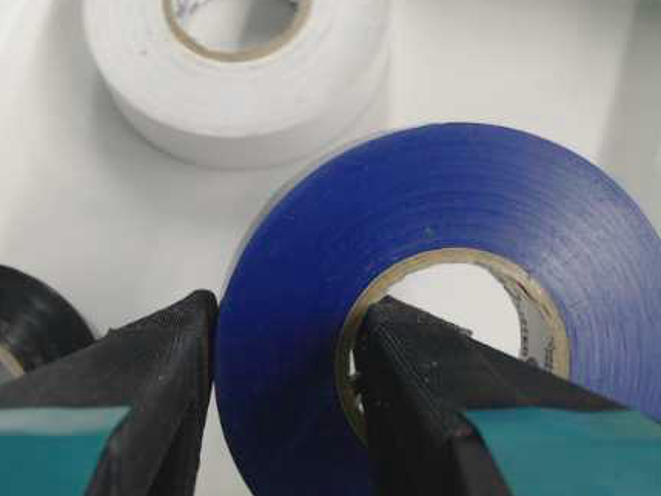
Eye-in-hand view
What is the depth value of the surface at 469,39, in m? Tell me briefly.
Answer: Roughly 0.261 m.
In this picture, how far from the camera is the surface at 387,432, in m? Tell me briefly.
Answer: About 0.123 m.
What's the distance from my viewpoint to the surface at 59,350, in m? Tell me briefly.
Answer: 0.213 m, roughly.
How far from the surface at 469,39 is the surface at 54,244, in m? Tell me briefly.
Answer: approx 0.119 m
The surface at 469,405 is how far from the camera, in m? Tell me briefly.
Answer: I'd estimate 0.106 m.
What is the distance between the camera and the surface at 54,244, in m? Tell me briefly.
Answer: I'd say 0.241 m.
